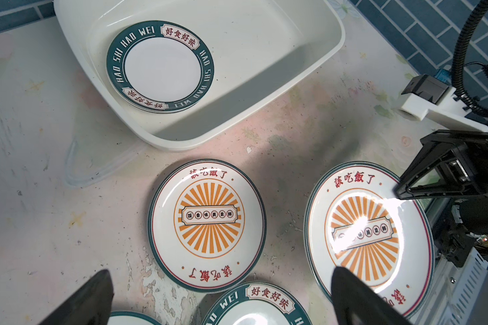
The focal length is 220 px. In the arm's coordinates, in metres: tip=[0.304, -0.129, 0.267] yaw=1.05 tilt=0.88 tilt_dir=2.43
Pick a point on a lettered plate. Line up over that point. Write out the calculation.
Lettered plate: pixel (367, 232)
Where the gripper would land: (183, 250)
Gap right in the image ≈ 0.229 m
Gap up in the image ≈ 0.021 m
Image right, in the arm's axes = (cos(yaw), sin(yaw)) = (cos(1.05), sin(1.05)) = (0.498, 0.867)
Image up, in the arm's axes = (-sin(yaw), cos(yaw)) = (-0.867, 0.498)
Move = gap right · image right + gap up · image up = 0.229 · (0.498, 0.867) + 0.021 · (-0.867, 0.498) = (0.096, 0.209) m
Target = tip + move = (0.304, -0.129) + (0.096, 0.209) = (0.400, 0.080) m
Length of the move = √(0.096² + 0.209²) = 0.230 m
Lined up already (within 0.02 m)? 0.230 ≥ 0.02, so no
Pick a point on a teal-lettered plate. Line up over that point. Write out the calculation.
Teal-lettered plate: pixel (159, 65)
Where the gripper would land: (183, 250)
Gap right in the image ≈ -0.061 m
Gap up in the image ≈ 0.282 m
Image right, in the arm's axes = (cos(yaw), sin(yaw)) = (cos(1.05), sin(1.05)) = (0.498, 0.867)
Image up, in the arm's axes = (-sin(yaw), cos(yaw)) = (-0.867, 0.498)
Move = gap right · image right + gap up · image up = -0.061 · (0.498, 0.867) + 0.282 · (-0.867, 0.498) = (-0.275, 0.088) m
Target = tip + move = (0.304, -0.129) + (-0.275, 0.088) = (0.029, -0.041) m
Length of the move = √((-0.275)² + 0.088²) = 0.289 m
Lined up already (within 0.02 m)? 0.289 ≥ 0.02, so no
